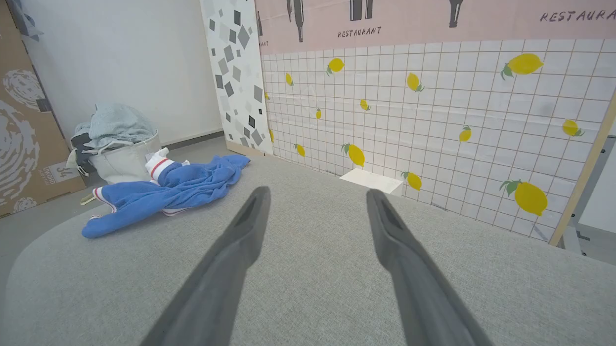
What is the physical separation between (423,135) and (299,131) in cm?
60.7

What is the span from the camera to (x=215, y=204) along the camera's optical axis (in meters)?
0.417

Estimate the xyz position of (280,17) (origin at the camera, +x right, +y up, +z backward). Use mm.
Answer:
(-123, 690, -1058)

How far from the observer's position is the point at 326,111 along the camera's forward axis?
42.45 inches

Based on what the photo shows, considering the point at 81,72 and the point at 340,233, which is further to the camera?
the point at 81,72

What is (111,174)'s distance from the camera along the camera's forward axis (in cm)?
132.0

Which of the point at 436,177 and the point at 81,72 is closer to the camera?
the point at 436,177

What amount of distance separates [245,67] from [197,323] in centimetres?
146.2

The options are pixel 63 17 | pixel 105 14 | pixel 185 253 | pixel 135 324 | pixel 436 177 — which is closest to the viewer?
pixel 135 324

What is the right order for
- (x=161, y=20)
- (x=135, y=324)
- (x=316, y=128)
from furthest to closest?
(x=161, y=20) > (x=316, y=128) > (x=135, y=324)

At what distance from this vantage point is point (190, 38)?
1.780 meters

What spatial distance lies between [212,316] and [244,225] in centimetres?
3.2

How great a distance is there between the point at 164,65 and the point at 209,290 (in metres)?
2.088

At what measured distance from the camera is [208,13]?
1387 millimetres

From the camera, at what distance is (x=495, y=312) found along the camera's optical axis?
8.31 inches

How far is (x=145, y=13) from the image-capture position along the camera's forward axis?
60.63 inches

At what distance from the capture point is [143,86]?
166.4 centimetres

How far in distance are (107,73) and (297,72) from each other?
1.298m

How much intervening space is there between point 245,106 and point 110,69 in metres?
0.913

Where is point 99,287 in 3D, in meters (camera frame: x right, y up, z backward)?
(-0.248, -0.136, -0.280)

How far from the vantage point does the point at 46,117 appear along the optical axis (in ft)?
3.976

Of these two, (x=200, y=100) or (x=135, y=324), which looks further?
(x=200, y=100)

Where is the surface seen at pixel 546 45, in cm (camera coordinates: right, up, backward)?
(57.1, 30.6, -54.9)
